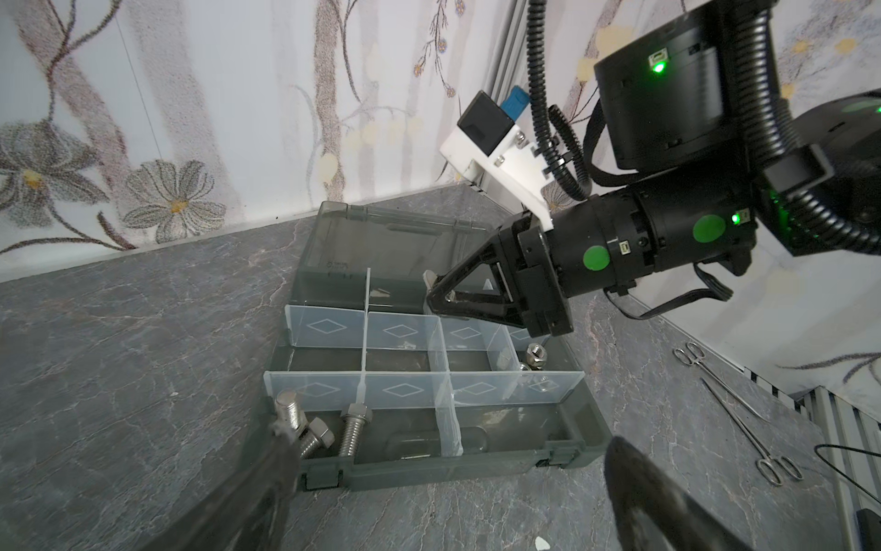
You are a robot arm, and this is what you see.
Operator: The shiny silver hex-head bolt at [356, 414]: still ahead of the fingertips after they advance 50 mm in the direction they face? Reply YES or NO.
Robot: YES
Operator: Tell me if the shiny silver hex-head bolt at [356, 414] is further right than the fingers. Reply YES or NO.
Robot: NO
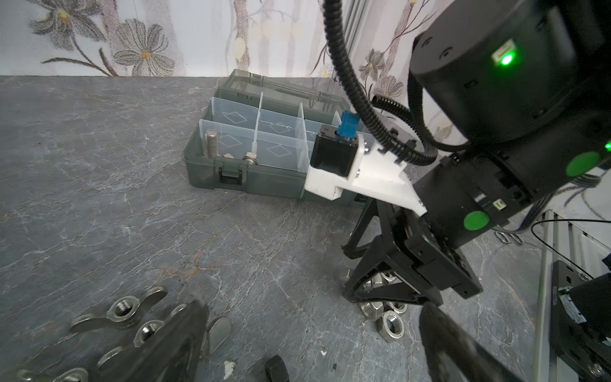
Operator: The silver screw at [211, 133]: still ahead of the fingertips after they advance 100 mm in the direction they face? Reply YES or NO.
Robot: YES
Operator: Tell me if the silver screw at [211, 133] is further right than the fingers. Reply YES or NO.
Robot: NO
